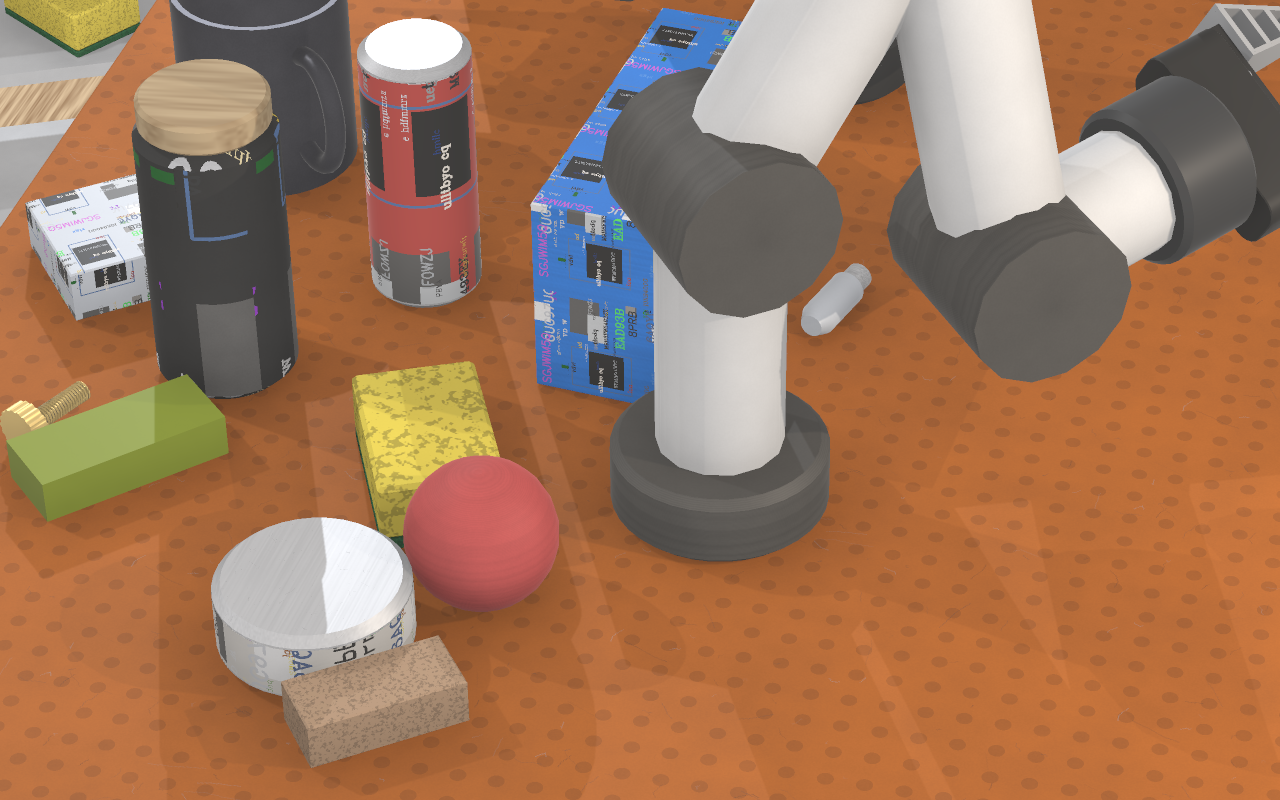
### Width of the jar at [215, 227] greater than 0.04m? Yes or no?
yes

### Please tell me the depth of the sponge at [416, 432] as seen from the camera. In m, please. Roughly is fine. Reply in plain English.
From the lens, the sponge at [416, 432] is about 1.6m away.

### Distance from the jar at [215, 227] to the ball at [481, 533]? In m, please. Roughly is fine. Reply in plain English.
Measured in 3D, the distance from the ball at [481, 533] to the jar at [215, 227] is 0.2m.

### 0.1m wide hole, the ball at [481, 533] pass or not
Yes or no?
yes

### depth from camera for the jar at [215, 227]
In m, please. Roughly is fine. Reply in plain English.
The picture puts the jar at [215, 227] at a depth of 1.6m.

